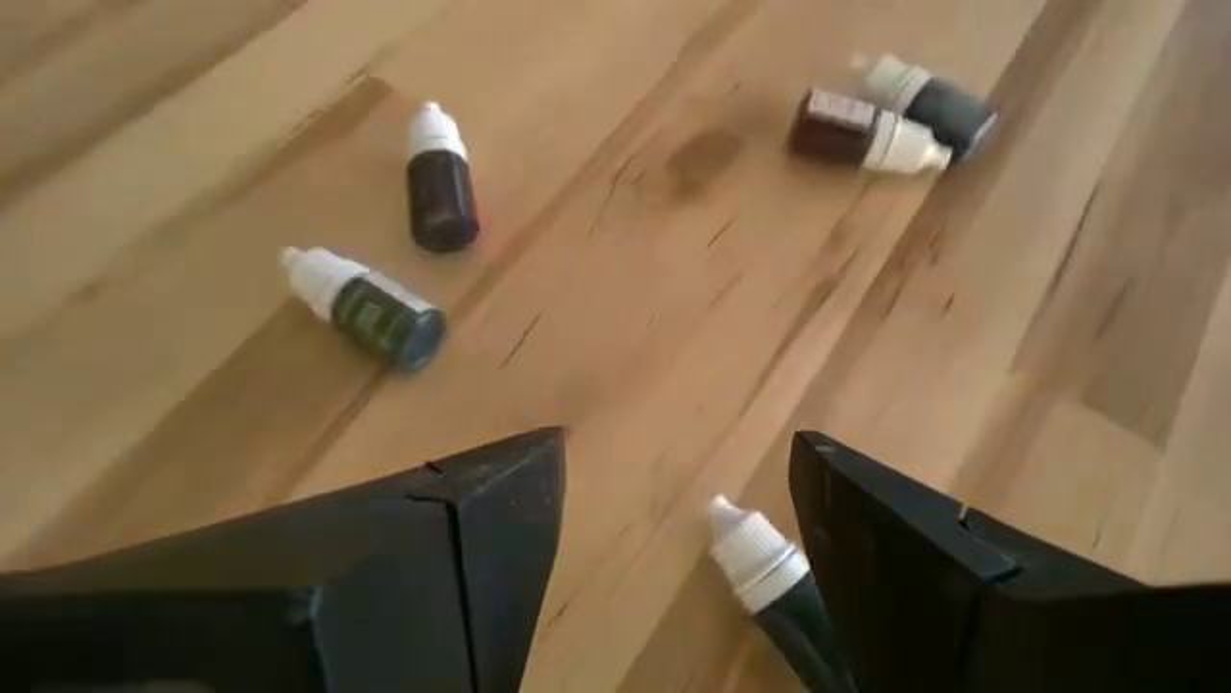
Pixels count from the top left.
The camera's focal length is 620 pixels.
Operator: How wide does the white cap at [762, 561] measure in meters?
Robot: 0.015 m
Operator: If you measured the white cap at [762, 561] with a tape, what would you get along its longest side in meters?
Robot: 0.028 m
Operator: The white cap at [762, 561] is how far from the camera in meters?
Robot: 0.142 m
